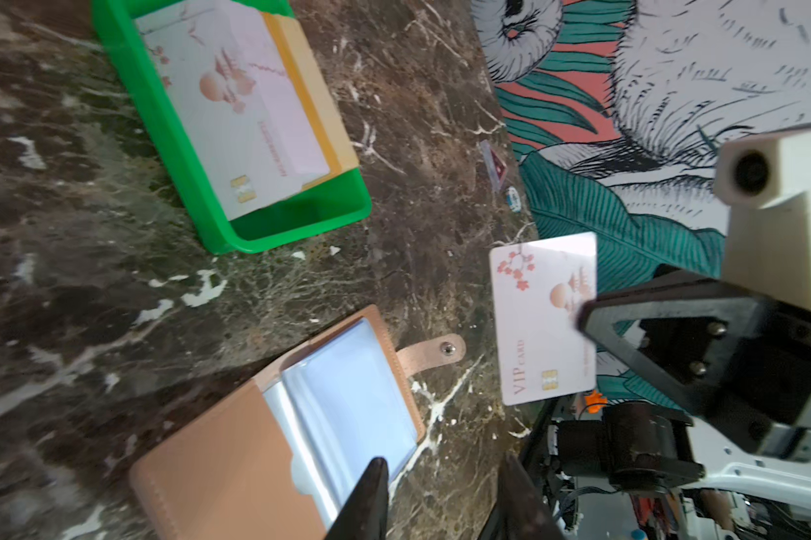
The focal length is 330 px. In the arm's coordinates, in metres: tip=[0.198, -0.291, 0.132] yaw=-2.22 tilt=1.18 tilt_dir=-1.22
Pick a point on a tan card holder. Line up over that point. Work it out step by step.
Tan card holder: at (241, 532)
Where the gripper would land: (260, 465)
Gap right in the image: about -0.005 m
Gap up in the image: about -0.023 m
Image right, in the arm's axes = (cos(yaw), sin(yaw)) = (cos(-2.22), sin(-2.22)) = (-0.605, -0.797)
Image up, in the arm's axes = (-sin(yaw), cos(yaw)) = (0.797, -0.605)
Move = gap right * image right + gap up * image up = -0.005 * (-0.605, -0.797) + (-0.023) * (0.797, -0.605) = (-0.015, 0.018) m
New position = tip + move = (0.198, -0.291) + (-0.015, 0.018) = (0.183, -0.273) m
Distance to move = sqrt((-0.015)^2 + 0.018^2) = 0.023 m
Lined up before moving (within 0.02 m)? 0.023 >= 0.02, so no
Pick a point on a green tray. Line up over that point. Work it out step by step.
Green tray: at (333, 203)
Where the gripper would land: (260, 465)
Gap right in the image: about 0.016 m
Gap up in the image: about 0.145 m
Image right, in the arm's axes = (cos(yaw), sin(yaw)) = (cos(-2.22), sin(-2.22)) = (-0.605, -0.797)
Image up, in the arm's axes = (-sin(yaw), cos(yaw)) = (0.797, -0.605)
Move = gap right * image right + gap up * image up = 0.016 * (-0.605, -0.797) + 0.145 * (0.797, -0.605) = (0.106, -0.100) m
New position = tip + move = (0.198, -0.291) + (0.106, -0.100) = (0.304, -0.391) m
Distance to move = sqrt(0.106^2 + (-0.100)^2) = 0.146 m
Lined up before moving (within 0.02 m)? 0.146 >= 0.02, so no
